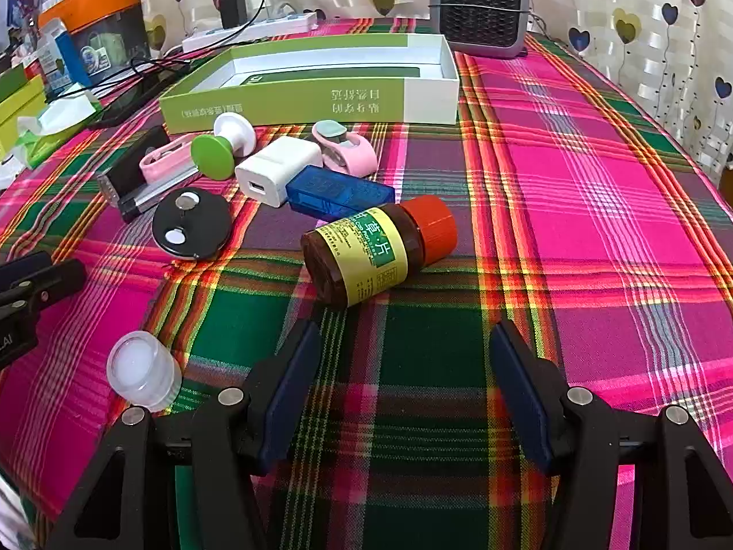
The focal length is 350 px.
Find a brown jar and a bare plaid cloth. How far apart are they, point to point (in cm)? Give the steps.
Brown jar: pixel (354, 258), depth: about 11.6 cm
Bare plaid cloth: pixel (593, 234), depth: about 16.4 cm
Offset in the image plane: about 11.5 cm
Depth offset = 16.4 - 11.6 = 4.8 cm
Straight-line distance = sqrt(offset in the image plane^2 + depth offset^2) = sqrt(11.5^2 + 4.8^2) = 12.5 cm
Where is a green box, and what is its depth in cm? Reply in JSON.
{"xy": [278, 87], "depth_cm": 22.2}
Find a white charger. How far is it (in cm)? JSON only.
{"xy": [265, 172], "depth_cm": 16.8}
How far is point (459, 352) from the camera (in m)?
0.121
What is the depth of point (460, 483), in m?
0.087
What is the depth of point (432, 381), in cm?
11.3
